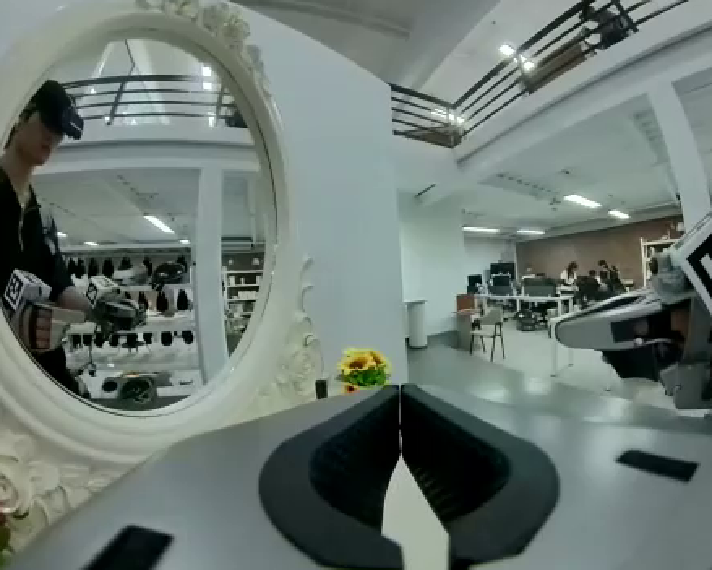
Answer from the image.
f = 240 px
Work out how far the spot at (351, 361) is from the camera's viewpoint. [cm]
~63.6 cm
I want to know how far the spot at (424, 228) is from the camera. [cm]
~424.7 cm
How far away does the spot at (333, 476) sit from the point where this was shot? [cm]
~6.7 cm
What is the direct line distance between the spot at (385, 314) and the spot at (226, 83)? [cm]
~81.7 cm
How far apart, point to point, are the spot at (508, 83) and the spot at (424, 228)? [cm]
~269.5 cm
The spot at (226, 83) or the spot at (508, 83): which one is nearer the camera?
the spot at (226, 83)
